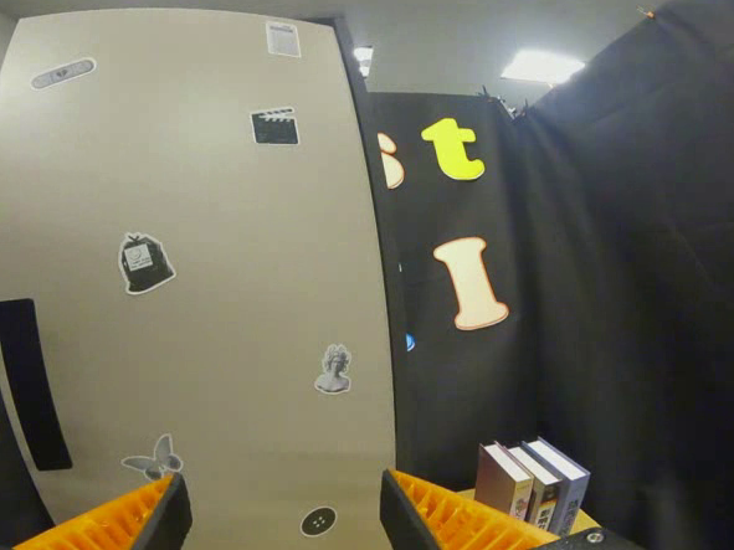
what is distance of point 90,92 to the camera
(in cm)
24 cm
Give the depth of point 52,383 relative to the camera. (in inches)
8 in
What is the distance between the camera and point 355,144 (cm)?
40 cm
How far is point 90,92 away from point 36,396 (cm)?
28 cm
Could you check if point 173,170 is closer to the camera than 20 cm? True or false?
false
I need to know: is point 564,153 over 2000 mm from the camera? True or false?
false
